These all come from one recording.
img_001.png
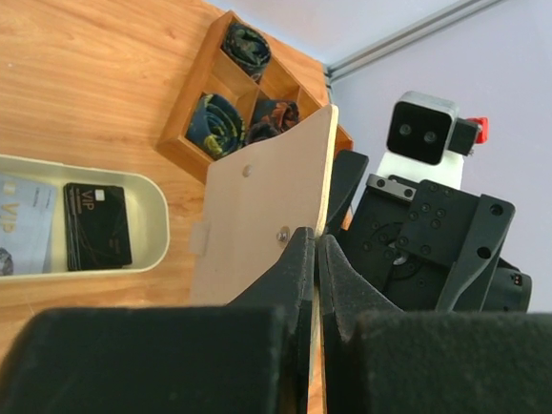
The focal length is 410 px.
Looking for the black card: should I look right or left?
left
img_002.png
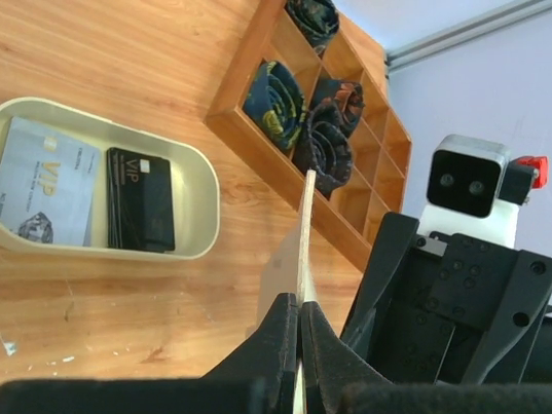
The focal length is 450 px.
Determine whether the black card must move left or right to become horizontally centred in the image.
right
